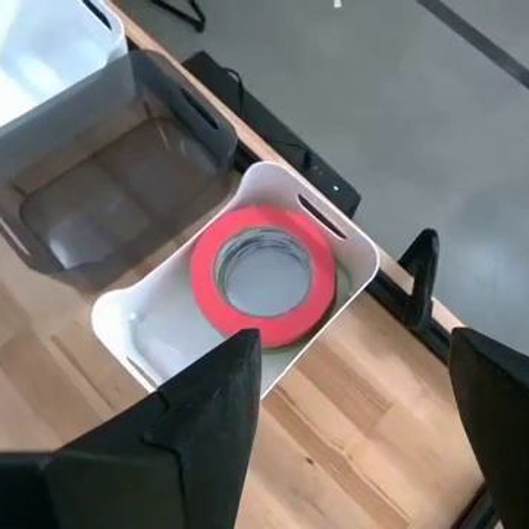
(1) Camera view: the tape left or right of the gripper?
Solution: left
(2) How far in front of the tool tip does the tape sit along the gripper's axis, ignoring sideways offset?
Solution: about 30.6 centimetres
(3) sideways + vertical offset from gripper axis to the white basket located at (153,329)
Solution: left: 15.6 centimetres, down: 14.5 centimetres
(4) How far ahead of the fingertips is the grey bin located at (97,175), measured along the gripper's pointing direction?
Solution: about 37.3 centimetres
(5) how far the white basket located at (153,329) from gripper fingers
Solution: about 34.9 centimetres
